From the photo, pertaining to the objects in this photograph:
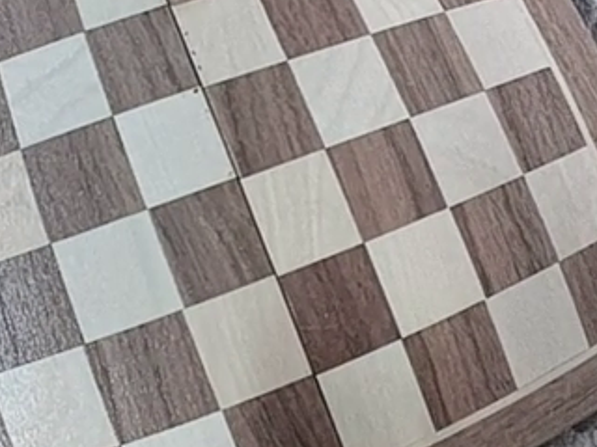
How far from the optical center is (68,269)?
17.3 centimetres

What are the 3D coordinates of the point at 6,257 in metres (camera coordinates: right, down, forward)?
(-0.083, 0.011, 0.170)

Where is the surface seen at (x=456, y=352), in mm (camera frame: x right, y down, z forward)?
(48, 39, 188)

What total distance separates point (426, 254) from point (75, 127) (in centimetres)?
11.2

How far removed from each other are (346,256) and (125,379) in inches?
2.85

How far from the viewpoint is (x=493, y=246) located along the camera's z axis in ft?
0.643

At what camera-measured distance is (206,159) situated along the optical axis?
7.32 inches

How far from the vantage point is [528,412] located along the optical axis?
0.619 ft

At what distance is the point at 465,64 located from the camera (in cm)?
20.6

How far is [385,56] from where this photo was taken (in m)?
0.202

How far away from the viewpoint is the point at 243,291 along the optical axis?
18.1 centimetres

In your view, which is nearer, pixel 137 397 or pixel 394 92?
pixel 137 397

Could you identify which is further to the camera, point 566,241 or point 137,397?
point 566,241

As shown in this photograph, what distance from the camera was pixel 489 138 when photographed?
20.2cm

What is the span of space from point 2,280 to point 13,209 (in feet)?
0.069

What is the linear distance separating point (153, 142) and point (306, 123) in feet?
0.153

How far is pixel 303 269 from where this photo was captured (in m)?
0.185

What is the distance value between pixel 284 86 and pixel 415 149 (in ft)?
0.148

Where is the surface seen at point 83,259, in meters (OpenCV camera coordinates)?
(-0.061, 0.011, 0.174)

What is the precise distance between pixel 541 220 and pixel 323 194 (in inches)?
2.90
